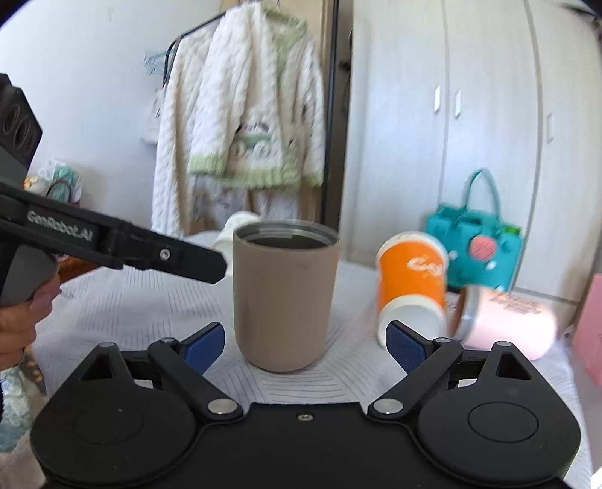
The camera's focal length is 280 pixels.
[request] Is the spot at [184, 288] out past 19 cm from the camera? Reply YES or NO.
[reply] YES
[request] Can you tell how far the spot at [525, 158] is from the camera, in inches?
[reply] 26.5 in
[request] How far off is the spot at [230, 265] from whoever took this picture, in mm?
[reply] 364 mm
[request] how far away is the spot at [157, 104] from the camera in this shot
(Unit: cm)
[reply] 111.3 cm
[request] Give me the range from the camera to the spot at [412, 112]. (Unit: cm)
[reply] 80.7 cm
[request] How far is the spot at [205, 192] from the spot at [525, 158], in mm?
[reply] 1505 mm
